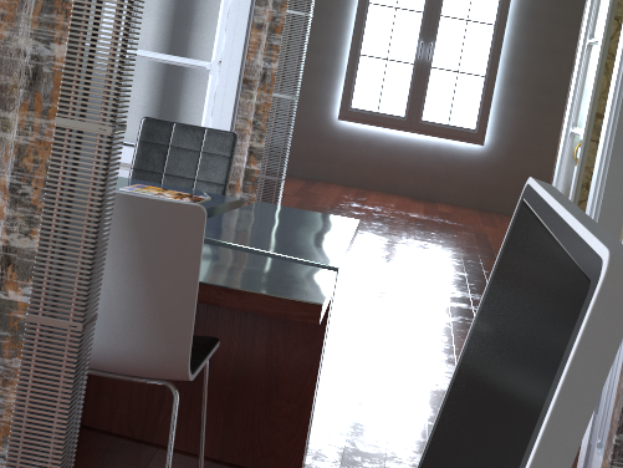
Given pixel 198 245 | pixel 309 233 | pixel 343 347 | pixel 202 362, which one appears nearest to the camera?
pixel 198 245

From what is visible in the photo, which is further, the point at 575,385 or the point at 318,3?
the point at 318,3

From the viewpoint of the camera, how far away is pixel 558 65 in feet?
37.7

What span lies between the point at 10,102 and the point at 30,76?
66 millimetres

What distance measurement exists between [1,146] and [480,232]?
316 inches

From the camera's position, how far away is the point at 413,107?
456 inches

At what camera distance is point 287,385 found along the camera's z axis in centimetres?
342

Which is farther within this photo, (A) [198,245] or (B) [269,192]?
(B) [269,192]

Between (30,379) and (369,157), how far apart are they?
9.73m

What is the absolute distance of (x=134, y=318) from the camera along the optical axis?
2657 millimetres

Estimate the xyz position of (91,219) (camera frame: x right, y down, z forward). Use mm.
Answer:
(-429, -29, 2179)

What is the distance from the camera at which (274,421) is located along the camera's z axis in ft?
11.3

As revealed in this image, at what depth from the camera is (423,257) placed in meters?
8.05

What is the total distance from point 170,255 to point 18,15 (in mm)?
685

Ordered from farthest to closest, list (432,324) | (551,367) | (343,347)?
(432,324) → (343,347) → (551,367)

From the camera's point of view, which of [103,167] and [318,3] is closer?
[103,167]

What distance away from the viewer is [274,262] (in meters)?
3.39

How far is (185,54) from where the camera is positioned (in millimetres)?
5639

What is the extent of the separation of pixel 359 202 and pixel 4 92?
850cm

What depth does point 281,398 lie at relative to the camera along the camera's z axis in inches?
135

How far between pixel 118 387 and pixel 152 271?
108 cm

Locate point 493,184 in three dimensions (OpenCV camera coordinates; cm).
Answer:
(195, -53, 1173)

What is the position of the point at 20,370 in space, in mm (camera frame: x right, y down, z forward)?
(-576, 269, 2239)
